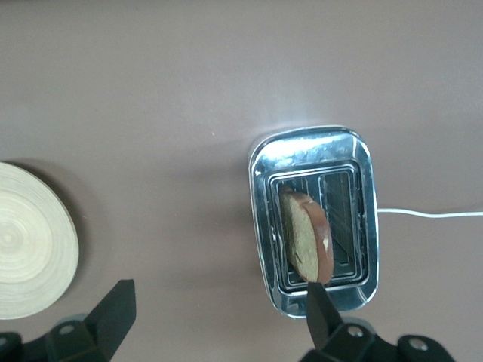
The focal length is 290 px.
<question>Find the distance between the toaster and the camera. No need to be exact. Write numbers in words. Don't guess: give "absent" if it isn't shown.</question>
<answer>Fifteen inches</answer>
